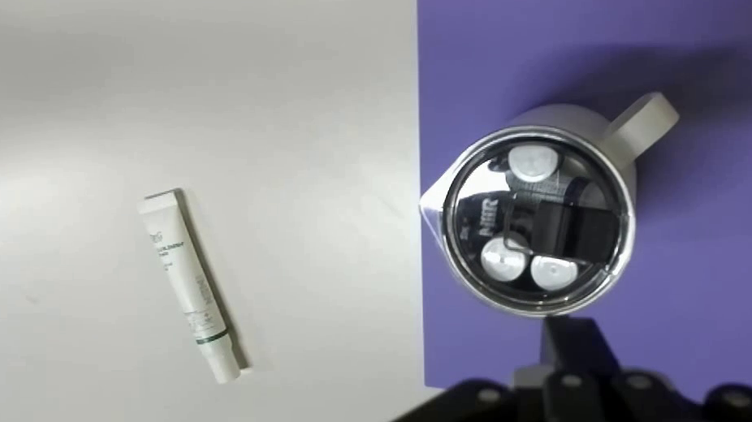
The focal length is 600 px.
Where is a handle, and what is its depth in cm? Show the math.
Location: (647, 119)
Edges: (609, 152), (669, 102)
Span in the image = √((669 − 609)² + (152 − 102)²) = 78 px
True span ≈ 3.2 cm
Depth = focal length × true span / span in the image = 600 × 3.2 / 78 = 24.6 cm
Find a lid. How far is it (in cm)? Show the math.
Location: (536, 215)
Edges: (444, 203), (623, 242)
Span in the image = √((623 − 444)² + (242 − 203)²) = 183 px
True span ≈ 7.8 cm
Depth = focal length × true span / span in the image = 600 × 7.8 / 183 = 25.6 cm
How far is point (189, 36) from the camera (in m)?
0.367
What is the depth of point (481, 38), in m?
0.323
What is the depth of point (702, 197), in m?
0.325
